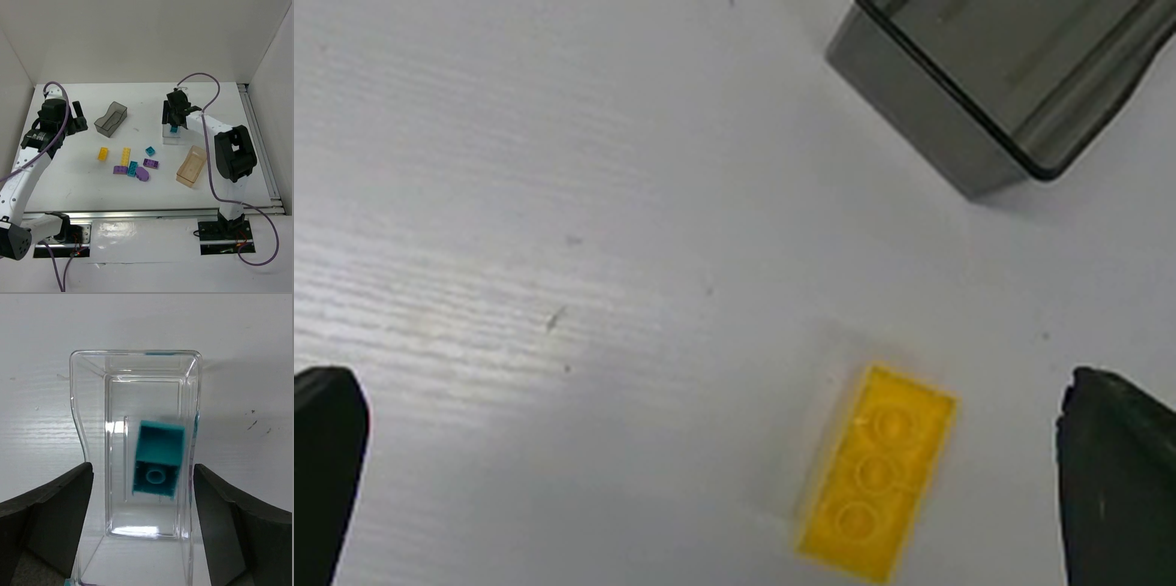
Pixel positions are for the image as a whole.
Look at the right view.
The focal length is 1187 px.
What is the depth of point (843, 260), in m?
0.390
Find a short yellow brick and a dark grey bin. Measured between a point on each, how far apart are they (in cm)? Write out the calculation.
Short yellow brick: at (876, 467), depth ≈ 36.4 cm
Dark grey bin: at (921, 64), depth ≈ 33.5 cm
Difference across the image ≈ 11.9 cm
Depth difference = 36.4 - 33.5 = 2.9 cm
Total distance = √(difference across the image² + depth difference²) = √(11.9² + 2.9²) = 12.2 cm
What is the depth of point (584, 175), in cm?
38.3
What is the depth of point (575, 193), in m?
0.382
